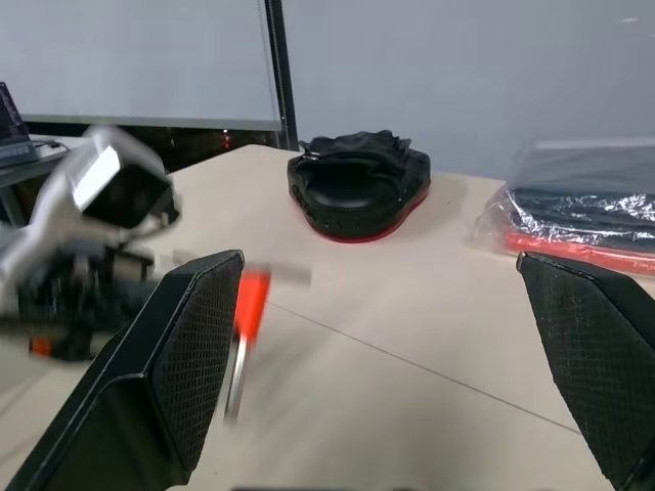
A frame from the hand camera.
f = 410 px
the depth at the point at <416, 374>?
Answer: Roughly 27.8 centimeters.
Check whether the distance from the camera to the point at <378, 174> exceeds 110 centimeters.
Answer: no
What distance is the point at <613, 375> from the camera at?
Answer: Its depth is about 6.8 centimeters.
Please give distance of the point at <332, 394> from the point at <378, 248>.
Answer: About 20.1 centimeters, straight-line.
